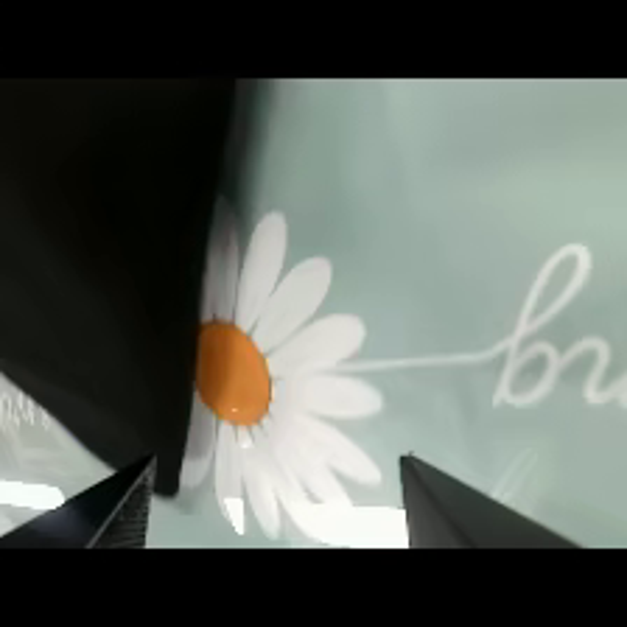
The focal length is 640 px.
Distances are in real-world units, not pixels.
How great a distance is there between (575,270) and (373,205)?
55 mm

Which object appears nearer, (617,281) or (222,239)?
(617,281)

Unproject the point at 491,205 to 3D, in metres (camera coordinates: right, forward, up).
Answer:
(0.054, 0.159, 0.035)

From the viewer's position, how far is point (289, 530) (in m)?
0.251

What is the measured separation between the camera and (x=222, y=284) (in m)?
0.227

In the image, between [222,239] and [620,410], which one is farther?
[222,239]

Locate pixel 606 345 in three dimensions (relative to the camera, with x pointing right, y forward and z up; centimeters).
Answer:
(7.9, 15.3, 0.1)

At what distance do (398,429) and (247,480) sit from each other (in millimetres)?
79

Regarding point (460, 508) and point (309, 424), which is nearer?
point (460, 508)

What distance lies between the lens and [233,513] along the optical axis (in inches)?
10.63

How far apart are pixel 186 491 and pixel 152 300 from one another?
0.330ft

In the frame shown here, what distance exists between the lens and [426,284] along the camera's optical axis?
0.580 feet

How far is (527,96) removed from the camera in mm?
145

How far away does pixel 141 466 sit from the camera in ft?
0.601

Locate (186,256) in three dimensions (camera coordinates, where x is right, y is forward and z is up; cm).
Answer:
(-3.1, 22.7, 3.3)

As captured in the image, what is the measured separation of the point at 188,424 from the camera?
26.6 centimetres

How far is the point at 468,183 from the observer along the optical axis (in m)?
0.160

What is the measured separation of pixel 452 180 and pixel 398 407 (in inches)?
2.76

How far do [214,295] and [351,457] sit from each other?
0.075 m

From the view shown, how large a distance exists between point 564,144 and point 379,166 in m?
0.047

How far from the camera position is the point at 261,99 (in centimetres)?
19.1
